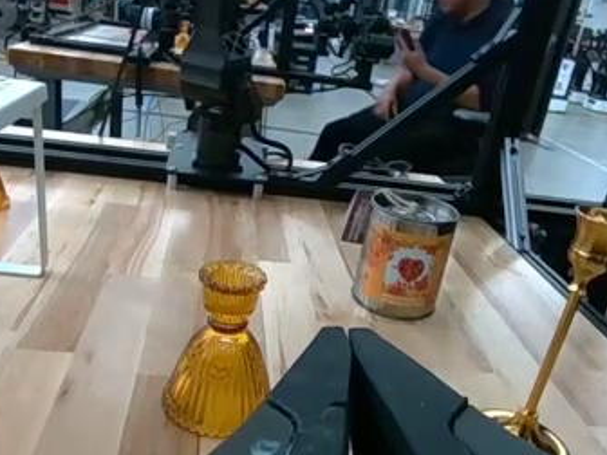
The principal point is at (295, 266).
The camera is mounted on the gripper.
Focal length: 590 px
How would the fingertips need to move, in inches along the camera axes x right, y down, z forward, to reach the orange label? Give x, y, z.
(3.2, -1.0, 14.9)
